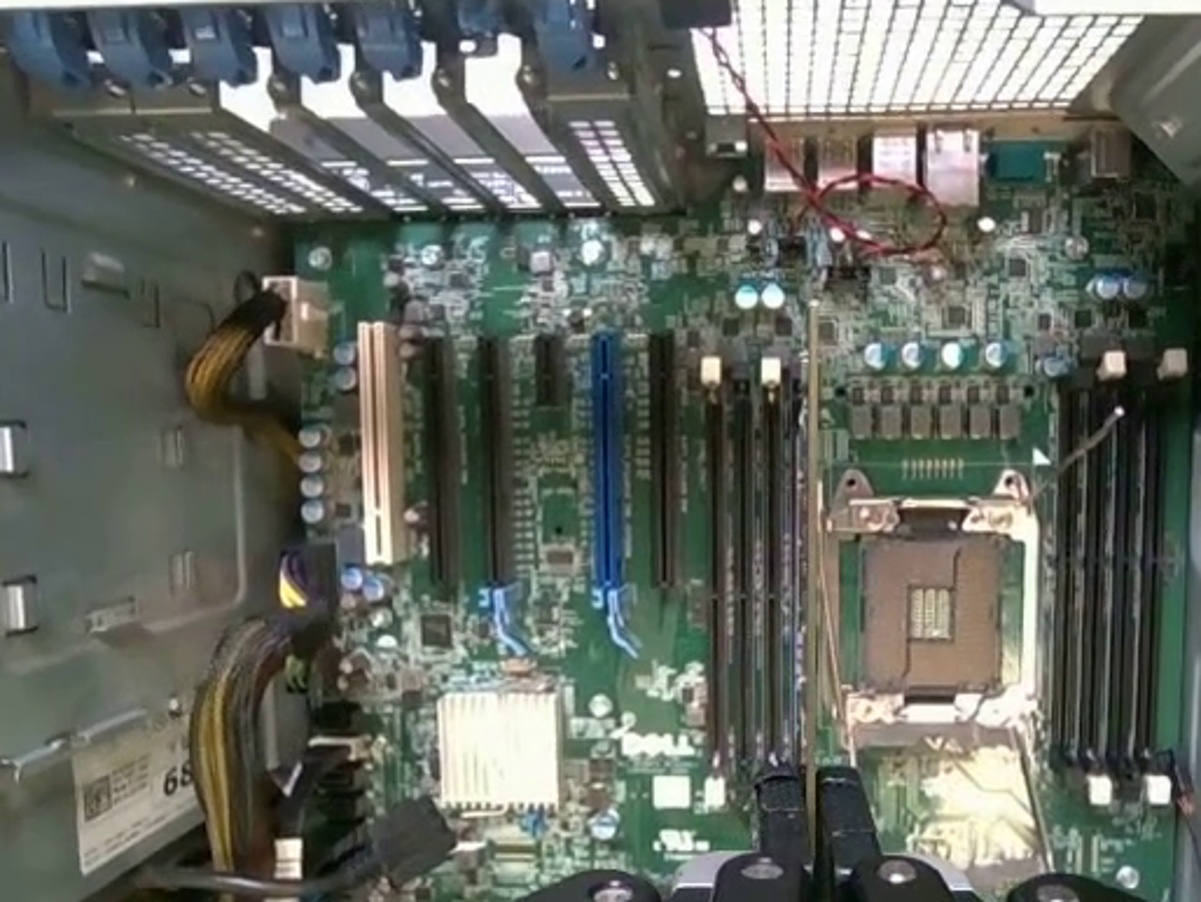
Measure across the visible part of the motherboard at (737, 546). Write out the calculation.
Physical span ≈ 30.5 cm
Edge pixels: (339, 575), (1185, 515)
Apparent span = sqrt((1185 - 339)^2 + (575 - 515)^2) = 848 px
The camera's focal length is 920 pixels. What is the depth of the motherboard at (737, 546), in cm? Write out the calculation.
Distance = focal length * physical span / apparent span = 920 * 30.5 / 848 = 33.1 cm
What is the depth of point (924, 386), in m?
0.325
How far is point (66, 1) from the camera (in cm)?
17.9
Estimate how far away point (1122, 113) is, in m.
0.266
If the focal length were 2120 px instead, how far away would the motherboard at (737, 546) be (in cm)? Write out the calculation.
Distance = focal length * physical span / apparent span = 2120 * 30.5 / 848 = 76.2 cm
